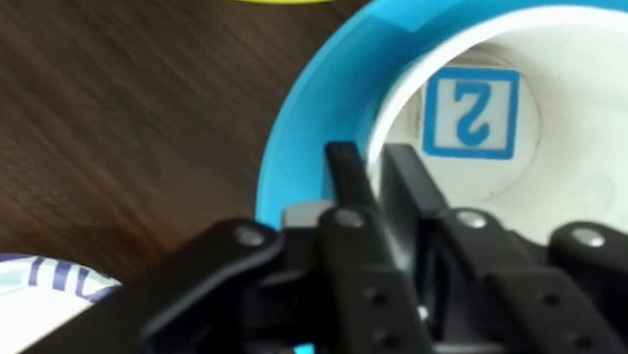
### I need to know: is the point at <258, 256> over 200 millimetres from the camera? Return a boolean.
False

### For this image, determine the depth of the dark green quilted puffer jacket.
I can't see the dark green quilted puffer jacket here.

